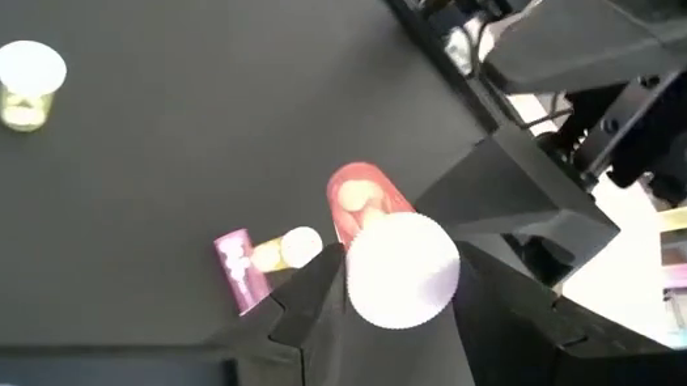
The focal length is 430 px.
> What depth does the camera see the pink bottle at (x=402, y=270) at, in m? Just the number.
0.096
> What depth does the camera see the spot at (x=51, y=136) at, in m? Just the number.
0.263
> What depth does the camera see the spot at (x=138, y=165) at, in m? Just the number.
0.291
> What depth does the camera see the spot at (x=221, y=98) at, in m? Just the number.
0.345
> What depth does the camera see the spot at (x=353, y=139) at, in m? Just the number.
0.430
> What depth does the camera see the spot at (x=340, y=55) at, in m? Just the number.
0.449
